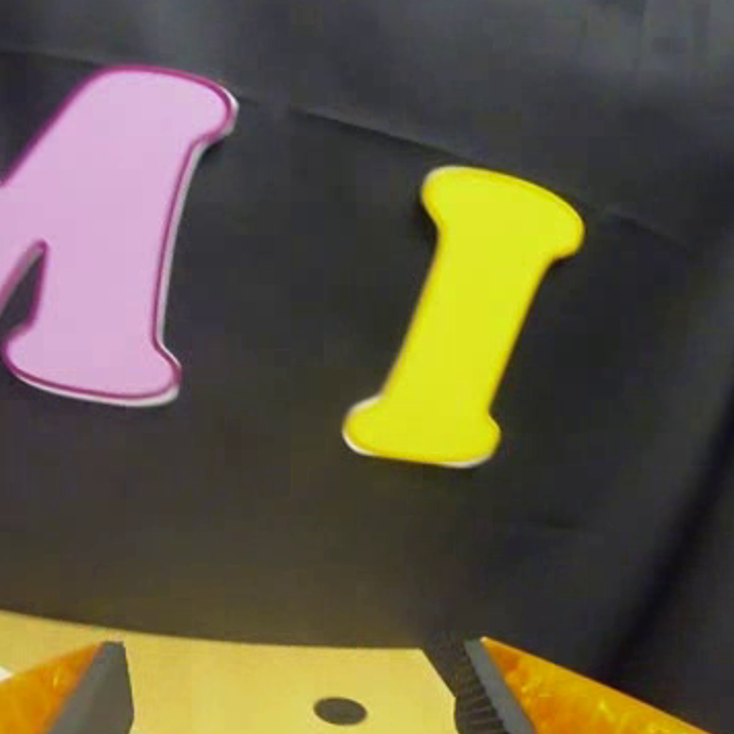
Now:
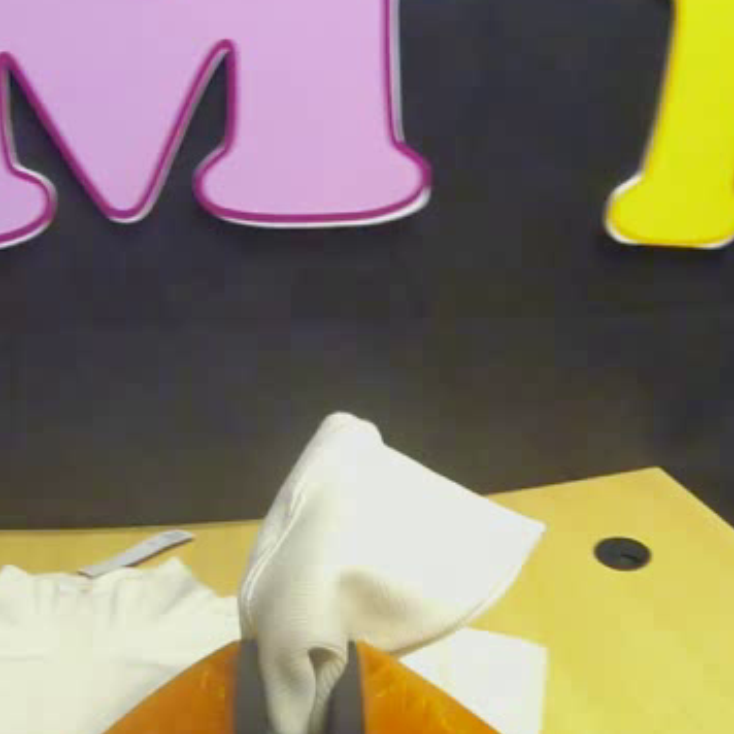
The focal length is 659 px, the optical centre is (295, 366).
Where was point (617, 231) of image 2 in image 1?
[354, 443]
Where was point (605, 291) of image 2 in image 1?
[351, 488]
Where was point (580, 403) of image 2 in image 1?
[318, 576]
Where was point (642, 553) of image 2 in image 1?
[359, 714]
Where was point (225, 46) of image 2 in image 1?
[41, 246]
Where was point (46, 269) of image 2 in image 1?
out of view
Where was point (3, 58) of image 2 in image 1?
out of view
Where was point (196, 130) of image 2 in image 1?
[11, 307]
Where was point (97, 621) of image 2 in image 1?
out of view
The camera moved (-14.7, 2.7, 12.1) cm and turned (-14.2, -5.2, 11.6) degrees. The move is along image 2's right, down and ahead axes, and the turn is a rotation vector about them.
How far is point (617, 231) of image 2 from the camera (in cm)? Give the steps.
In image 1: (354, 443)
Lens distortion: too large to triangulate
Estimated depth ≈ 47.0 cm
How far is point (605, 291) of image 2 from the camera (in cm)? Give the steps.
In image 1: (351, 488)
Lens distortion: too large to triangulate
Estimated depth ≈ 50.2 cm
